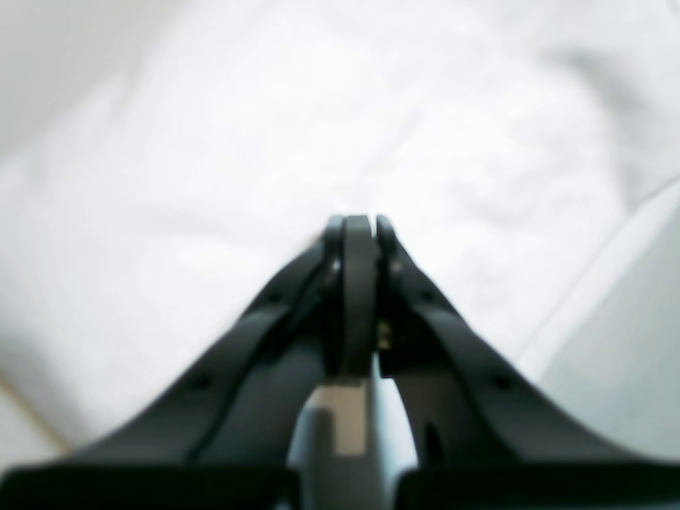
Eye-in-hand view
**Question:** Which is the far one, point (x=491, y=414) or point (x=248, y=85)?
**Answer:** point (x=248, y=85)

**Question:** Need the camera-distance difference: point (x=508, y=125) minus point (x=180, y=306). Answer in cm. Roughly is fine. Number only.
**Answer:** 3

**Question:** Are the camera and point (x=350, y=324) separated by more than 20 cm?
**Answer:** no

**Question:** What depth does the camera see point (x=615, y=302) at, in cm? Roughly is fine. Number only.
**Answer:** 15

**Question:** Would you say point (x=539, y=202) sits under 10 cm away from the camera?
**Answer:** no

